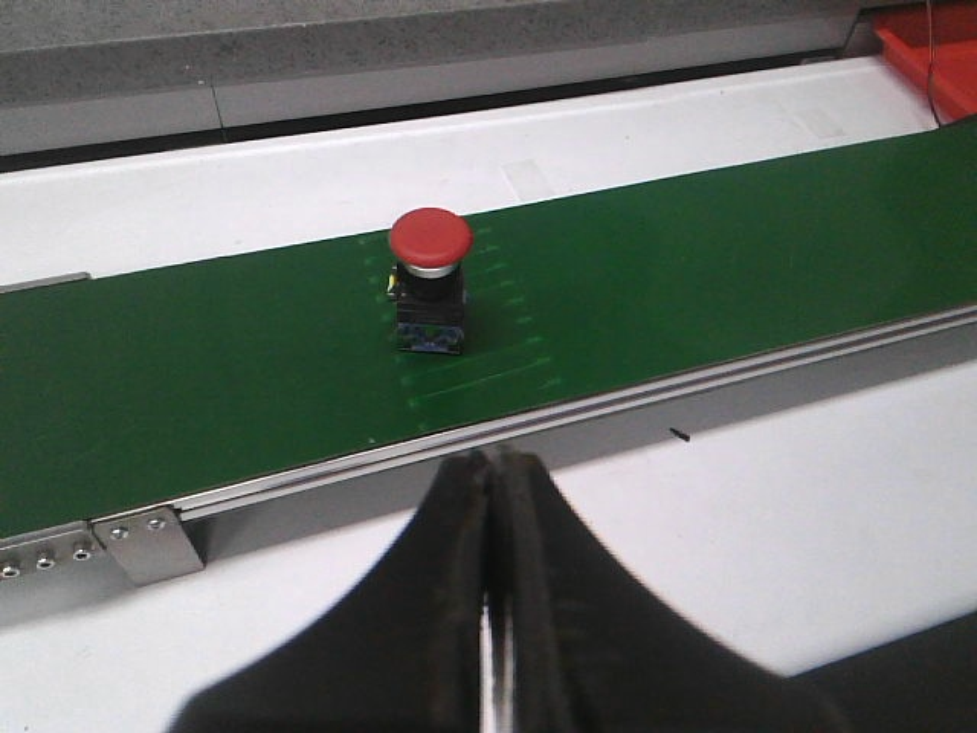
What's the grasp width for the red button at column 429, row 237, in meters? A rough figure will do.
Best guess: 0.04 m.

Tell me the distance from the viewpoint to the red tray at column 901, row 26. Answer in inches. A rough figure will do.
Maybe 28 in.

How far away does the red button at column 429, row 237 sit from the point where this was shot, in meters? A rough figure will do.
0.34 m from the camera.

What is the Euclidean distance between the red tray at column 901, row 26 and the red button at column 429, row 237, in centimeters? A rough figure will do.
~62 cm

